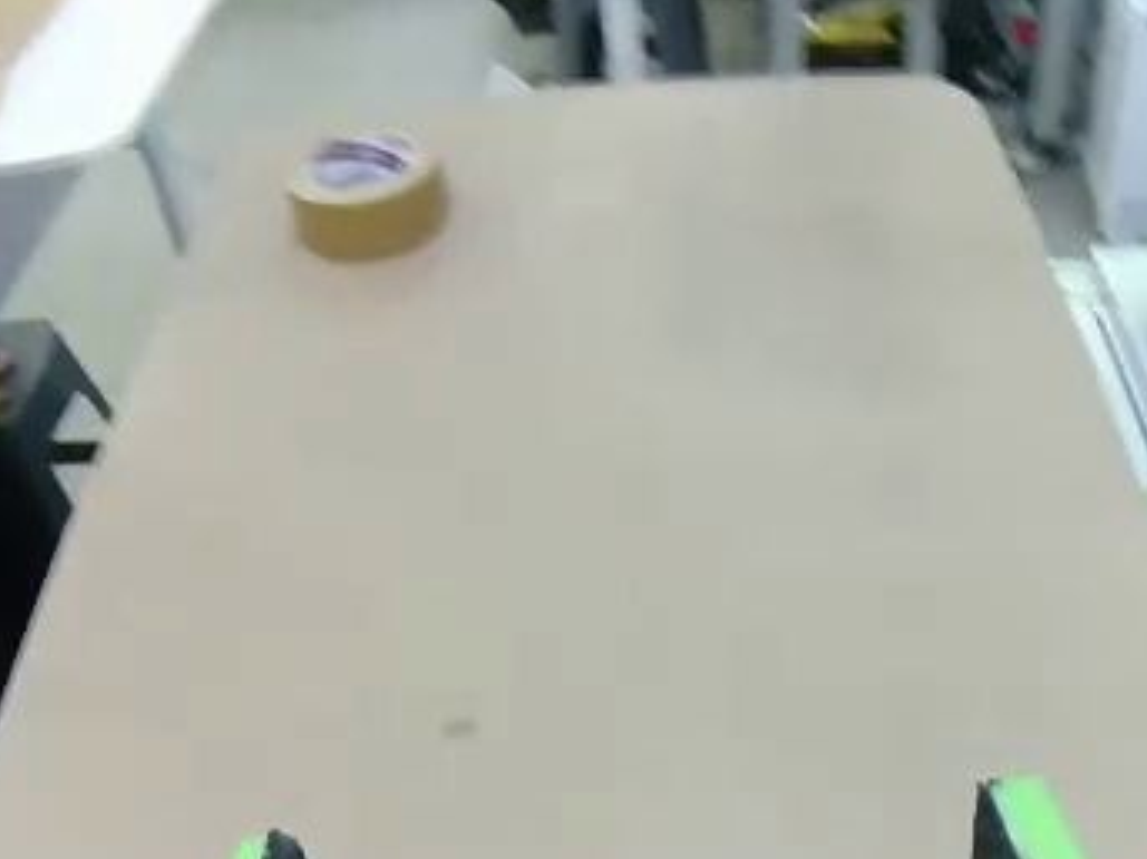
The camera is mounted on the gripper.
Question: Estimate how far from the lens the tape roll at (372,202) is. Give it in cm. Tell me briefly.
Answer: The camera is separated from the tape roll at (372,202) by 78.2 centimeters.

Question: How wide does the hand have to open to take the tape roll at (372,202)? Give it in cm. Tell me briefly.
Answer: From the image, the width of the tape roll at (372,202) is estimated at 10.3 centimeters.

